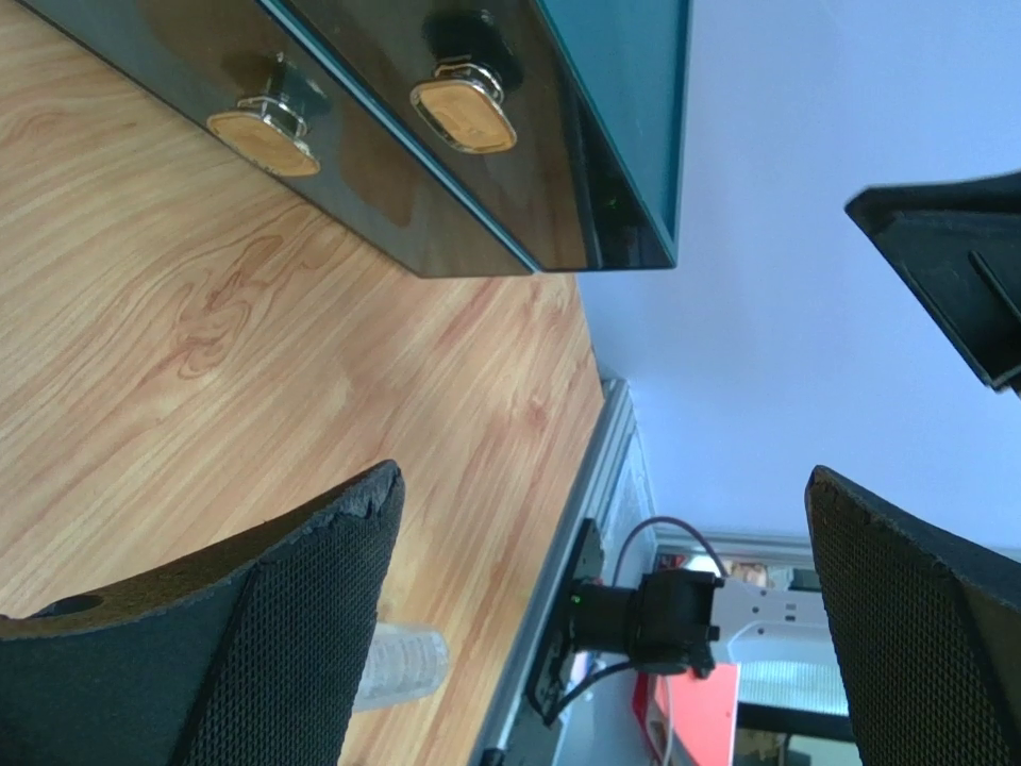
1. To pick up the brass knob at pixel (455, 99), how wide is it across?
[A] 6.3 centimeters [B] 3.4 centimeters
B
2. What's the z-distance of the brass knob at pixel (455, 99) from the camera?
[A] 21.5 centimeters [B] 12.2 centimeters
A
